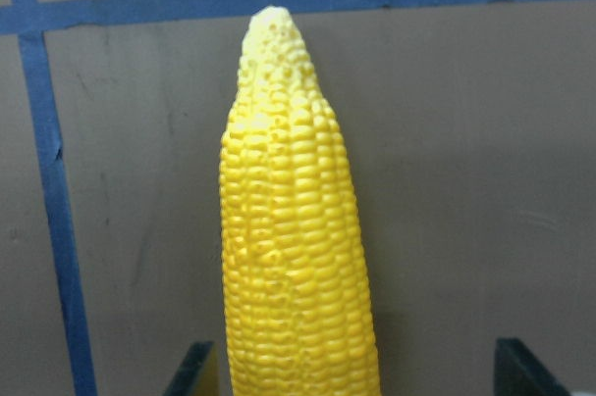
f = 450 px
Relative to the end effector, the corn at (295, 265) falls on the left.
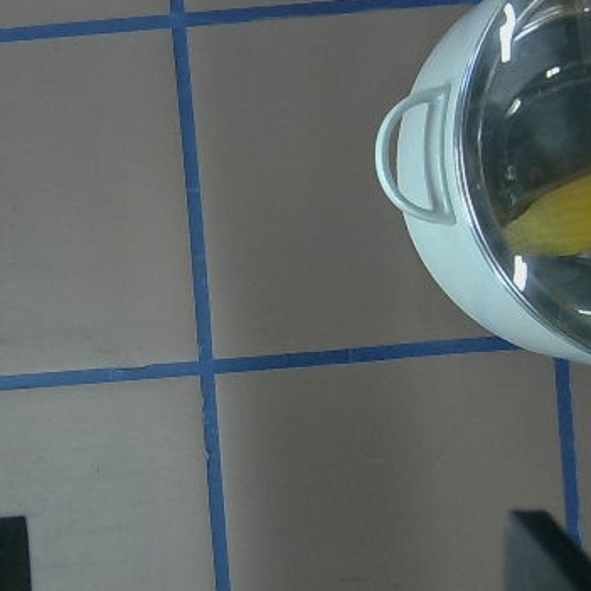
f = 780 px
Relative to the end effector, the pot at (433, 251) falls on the right.
